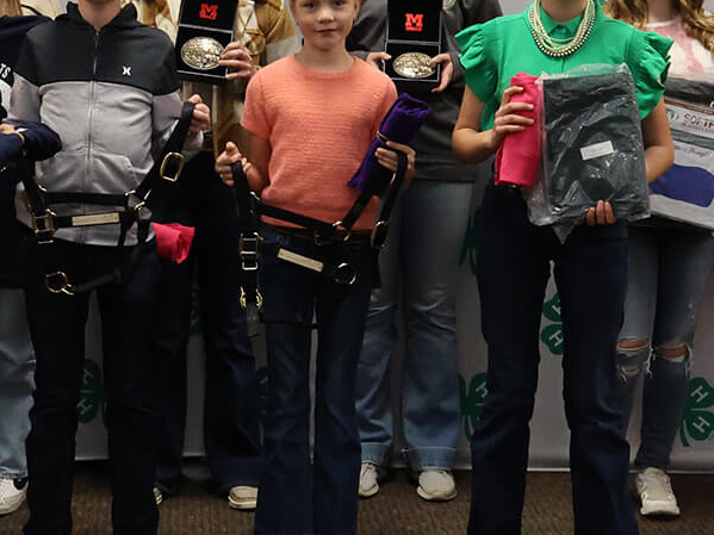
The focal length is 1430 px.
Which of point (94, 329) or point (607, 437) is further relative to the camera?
point (94, 329)

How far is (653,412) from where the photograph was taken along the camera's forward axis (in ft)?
14.1

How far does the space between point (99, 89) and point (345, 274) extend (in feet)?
2.25

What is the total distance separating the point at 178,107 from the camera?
3215 mm

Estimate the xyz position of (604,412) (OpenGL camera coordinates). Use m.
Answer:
(0.54, -0.32, -3.27)

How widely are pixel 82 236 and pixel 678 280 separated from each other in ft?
6.01

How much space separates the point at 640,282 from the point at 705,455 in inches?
33.9

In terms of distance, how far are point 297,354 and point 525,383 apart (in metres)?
0.51

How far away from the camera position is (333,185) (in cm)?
321

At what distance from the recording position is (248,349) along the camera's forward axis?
408cm

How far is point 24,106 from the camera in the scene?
3164 millimetres

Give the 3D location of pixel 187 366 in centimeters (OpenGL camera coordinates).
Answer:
(-52, -31, -439)

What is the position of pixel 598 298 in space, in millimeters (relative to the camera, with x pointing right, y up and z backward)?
(523, -67, -3217)

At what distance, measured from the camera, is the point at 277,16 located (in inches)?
155

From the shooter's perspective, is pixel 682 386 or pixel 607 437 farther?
pixel 682 386

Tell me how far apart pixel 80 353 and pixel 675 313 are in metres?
1.80

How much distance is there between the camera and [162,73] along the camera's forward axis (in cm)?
320

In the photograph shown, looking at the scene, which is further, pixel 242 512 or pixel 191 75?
pixel 242 512

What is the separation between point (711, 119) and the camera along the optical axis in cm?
405

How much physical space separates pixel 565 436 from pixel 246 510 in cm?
117

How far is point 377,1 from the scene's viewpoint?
4.06 m
